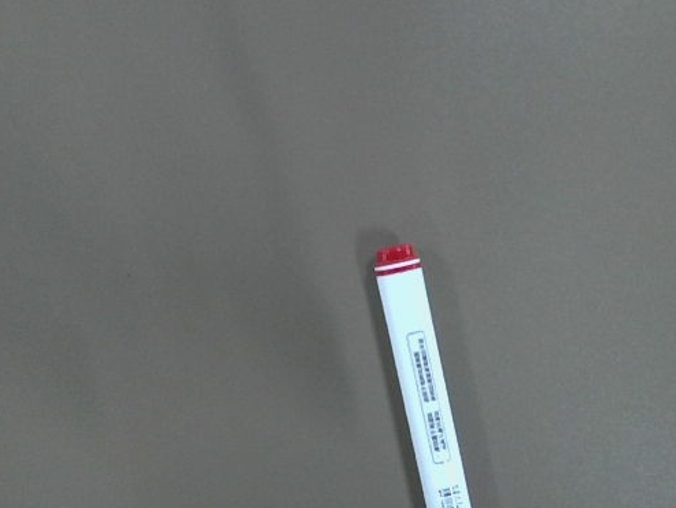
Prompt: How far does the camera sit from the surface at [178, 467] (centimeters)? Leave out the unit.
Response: 22.2

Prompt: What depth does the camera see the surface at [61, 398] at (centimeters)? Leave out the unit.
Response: 22.2

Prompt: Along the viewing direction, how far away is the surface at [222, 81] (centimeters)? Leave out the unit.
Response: 22.4

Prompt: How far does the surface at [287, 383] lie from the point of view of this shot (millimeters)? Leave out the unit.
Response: 223

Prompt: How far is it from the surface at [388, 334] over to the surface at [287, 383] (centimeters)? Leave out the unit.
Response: 4.0

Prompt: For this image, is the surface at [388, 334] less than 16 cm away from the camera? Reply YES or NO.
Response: NO

